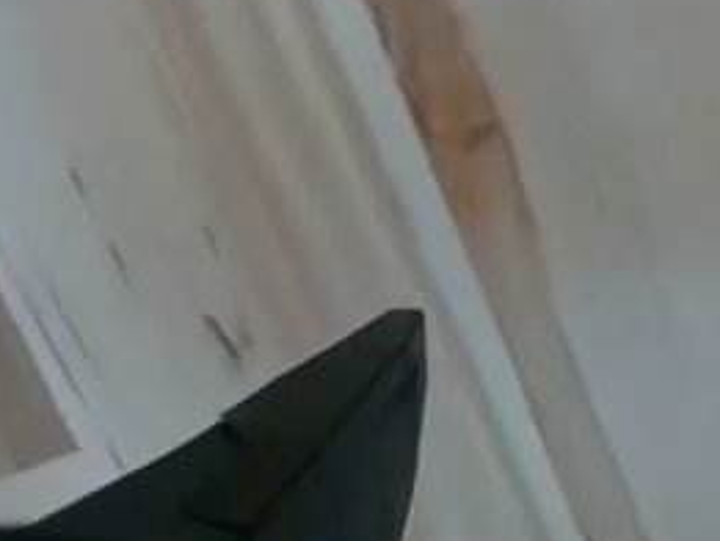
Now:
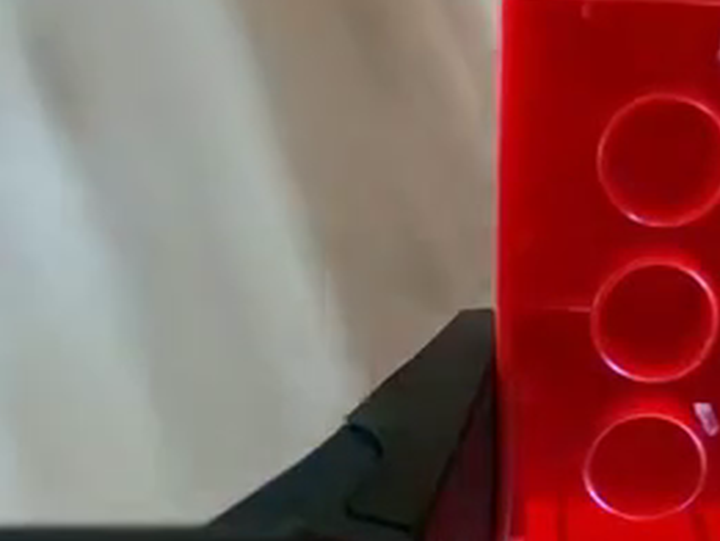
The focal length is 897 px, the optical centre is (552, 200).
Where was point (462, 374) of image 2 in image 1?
on the gripper
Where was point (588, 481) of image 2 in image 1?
out of view
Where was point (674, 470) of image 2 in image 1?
out of view
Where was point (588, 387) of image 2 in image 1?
out of view
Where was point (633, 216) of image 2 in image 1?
out of view
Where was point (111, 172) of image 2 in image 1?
out of view
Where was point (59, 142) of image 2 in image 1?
out of view
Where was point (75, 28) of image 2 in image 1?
out of view
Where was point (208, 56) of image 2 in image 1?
out of view
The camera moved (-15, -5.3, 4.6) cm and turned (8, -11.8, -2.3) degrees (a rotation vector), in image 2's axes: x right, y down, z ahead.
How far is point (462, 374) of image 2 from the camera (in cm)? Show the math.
Same point in image 1: it moves with the camera, so can't triangulate
Depth by eye ~ 8.6 cm
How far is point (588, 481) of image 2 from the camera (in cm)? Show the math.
Same point in image 1: out of view, so can't triangulate
Depth by eye ~ 8.9 cm
